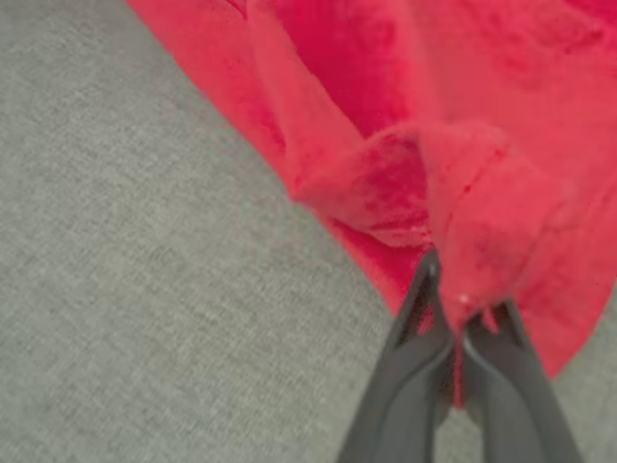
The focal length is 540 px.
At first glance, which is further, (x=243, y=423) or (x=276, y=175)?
(x=276, y=175)

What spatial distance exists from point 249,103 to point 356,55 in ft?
0.133

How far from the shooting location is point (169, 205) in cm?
19.2

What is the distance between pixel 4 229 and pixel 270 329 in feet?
0.303

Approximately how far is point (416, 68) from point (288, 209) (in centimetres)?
6.3

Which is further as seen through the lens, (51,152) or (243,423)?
(51,152)

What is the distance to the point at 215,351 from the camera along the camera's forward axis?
16.5 cm

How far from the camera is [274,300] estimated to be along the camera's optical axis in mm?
170

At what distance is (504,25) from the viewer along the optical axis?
211 millimetres

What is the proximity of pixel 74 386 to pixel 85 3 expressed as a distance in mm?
163

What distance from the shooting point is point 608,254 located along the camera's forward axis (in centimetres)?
15.7

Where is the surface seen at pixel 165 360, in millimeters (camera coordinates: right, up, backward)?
(-39, -36, -167)

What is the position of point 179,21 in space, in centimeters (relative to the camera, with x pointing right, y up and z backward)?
(-4.6, 7.8, -21.8)

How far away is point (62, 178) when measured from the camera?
7.99 inches

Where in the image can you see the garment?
[453, 65]

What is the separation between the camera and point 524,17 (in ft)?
0.688

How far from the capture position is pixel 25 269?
0.616 ft

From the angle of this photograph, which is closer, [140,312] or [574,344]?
[574,344]
